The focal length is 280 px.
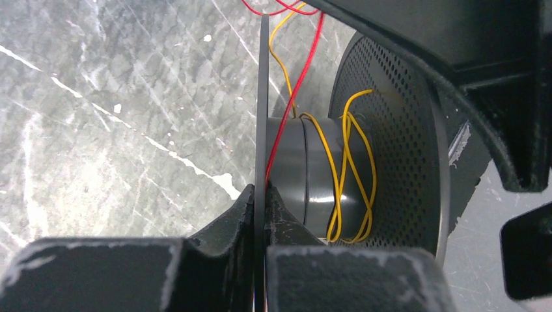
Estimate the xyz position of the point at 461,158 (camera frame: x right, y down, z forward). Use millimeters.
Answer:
(218, 1, 325)

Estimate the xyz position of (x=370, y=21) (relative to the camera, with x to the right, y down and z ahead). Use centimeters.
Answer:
(3.3, -4.8, 9.7)

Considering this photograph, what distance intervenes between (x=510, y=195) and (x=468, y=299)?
135mm

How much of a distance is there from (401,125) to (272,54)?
7.80 inches

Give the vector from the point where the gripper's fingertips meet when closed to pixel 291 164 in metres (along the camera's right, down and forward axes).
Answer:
(0.015, -0.014, 0.011)

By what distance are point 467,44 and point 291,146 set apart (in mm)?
99

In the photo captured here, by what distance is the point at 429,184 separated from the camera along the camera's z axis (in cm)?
10.9

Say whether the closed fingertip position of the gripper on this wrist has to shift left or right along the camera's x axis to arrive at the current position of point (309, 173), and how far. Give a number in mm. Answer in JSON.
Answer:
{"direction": "right", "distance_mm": 25}

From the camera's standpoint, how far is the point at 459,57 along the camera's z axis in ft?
0.29

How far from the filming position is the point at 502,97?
0.08 m

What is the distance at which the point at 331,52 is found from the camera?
1.000 ft

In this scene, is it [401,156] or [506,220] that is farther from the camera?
[506,220]

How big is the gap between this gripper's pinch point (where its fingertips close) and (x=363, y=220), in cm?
5.8

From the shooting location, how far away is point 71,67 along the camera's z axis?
26.3 cm

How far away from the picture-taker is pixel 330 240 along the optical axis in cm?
16.1

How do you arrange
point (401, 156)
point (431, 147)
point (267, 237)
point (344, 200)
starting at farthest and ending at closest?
point (344, 200) > point (401, 156) > point (431, 147) > point (267, 237)

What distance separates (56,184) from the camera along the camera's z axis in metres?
0.26

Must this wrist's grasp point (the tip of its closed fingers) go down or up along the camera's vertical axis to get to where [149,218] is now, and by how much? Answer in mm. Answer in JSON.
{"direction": "down", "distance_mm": 42}

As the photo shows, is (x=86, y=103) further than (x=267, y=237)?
Yes

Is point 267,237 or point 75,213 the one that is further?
point 75,213

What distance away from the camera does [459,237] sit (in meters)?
0.33

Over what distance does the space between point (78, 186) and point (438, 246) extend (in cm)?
29.5

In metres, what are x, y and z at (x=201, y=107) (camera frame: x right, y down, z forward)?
(-0.074, -0.051, 0.283)

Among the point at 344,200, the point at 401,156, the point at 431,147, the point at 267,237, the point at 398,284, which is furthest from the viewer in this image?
the point at 344,200

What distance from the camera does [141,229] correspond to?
0.27m

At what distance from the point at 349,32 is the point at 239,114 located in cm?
15.3
